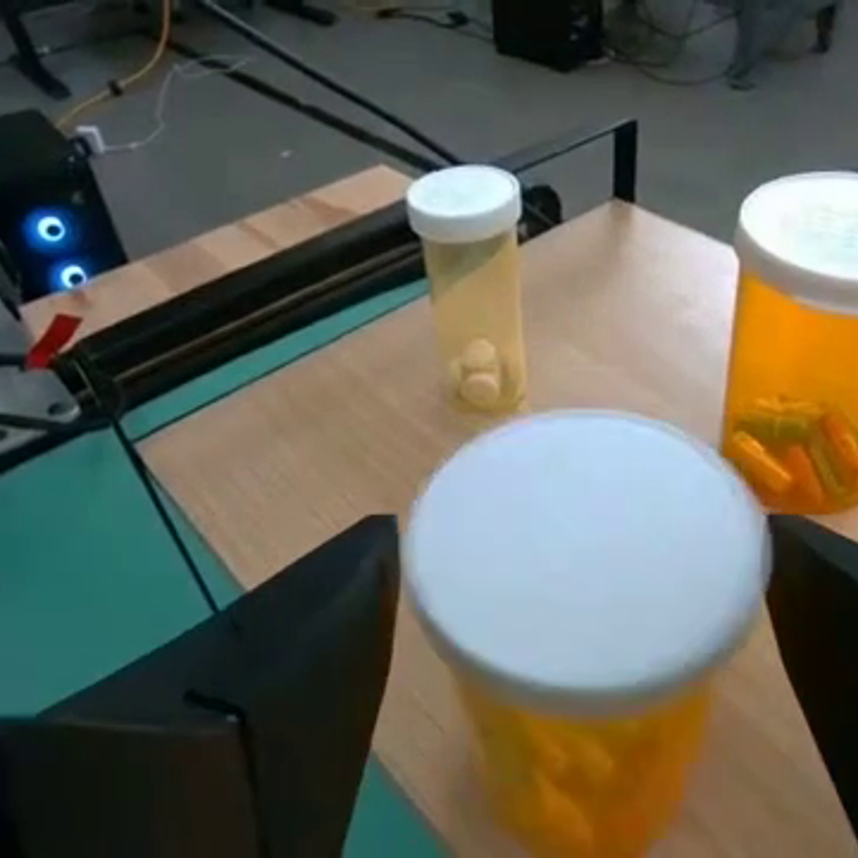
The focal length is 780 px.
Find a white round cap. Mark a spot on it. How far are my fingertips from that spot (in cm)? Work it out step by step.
Where the fingertips would meet: pixel (600, 559), depth ≈ 10.9 cm
White round cap: pixel (587, 625), depth ≈ 8.5 cm
Ahead = object depth - fingertip depth = 8.5 - 10.9 = -2.4 cm
Right of the fingertips ≈ -0.4 cm
Down from the fingertips ≈ 0.3 cm
Total distance = √(ahead² + right² + down²) = √((-2.4)² + (-0.4)² + 0.3²) = 2.5 cm
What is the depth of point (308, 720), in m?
0.07
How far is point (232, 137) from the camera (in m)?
2.98
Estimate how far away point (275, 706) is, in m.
0.06
